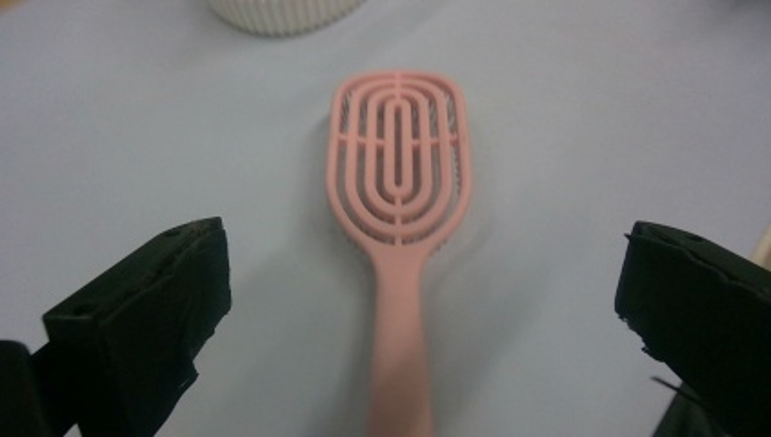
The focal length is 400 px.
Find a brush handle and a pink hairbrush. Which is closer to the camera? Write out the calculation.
Brush handle: pixel (400, 401), depth ≈ 15.8 cm
Pink hairbrush: pixel (397, 159), depth ≈ 20.7 cm
Comparison: 15.8 < 20.7
Closer: brush handle
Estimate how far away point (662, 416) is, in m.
0.18
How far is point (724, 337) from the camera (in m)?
0.07
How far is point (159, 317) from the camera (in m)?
0.07
